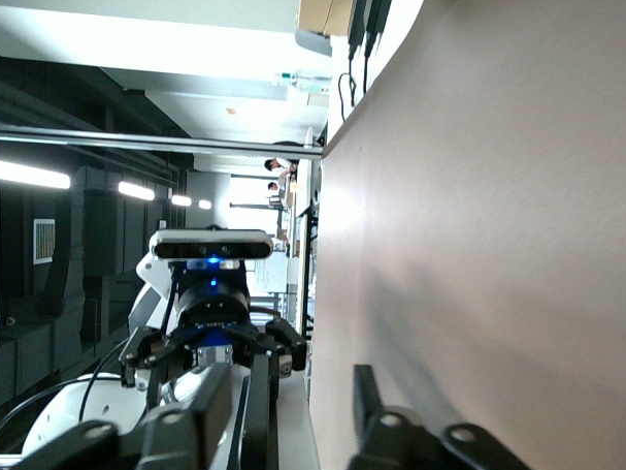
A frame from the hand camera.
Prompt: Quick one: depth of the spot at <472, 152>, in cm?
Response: Around 30.4 centimeters

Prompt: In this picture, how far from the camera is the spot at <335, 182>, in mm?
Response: Around 1087 millimeters

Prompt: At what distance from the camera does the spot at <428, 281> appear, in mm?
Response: Around 378 millimeters

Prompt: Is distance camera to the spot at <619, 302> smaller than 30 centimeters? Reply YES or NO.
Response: YES

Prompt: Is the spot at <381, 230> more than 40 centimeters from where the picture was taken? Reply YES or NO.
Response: YES

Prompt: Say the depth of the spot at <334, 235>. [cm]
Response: Around 105.6 centimeters

